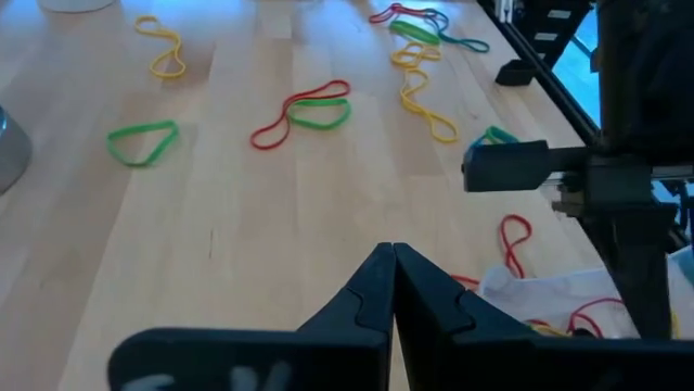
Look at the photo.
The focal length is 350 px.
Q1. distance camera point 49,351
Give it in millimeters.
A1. Roughly 209 mm

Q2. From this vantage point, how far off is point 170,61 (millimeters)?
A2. Roughly 404 mm

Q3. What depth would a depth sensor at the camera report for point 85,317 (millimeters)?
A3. Roughly 223 mm

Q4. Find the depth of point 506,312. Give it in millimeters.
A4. Roughly 256 mm

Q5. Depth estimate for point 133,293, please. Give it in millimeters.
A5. Roughly 235 mm

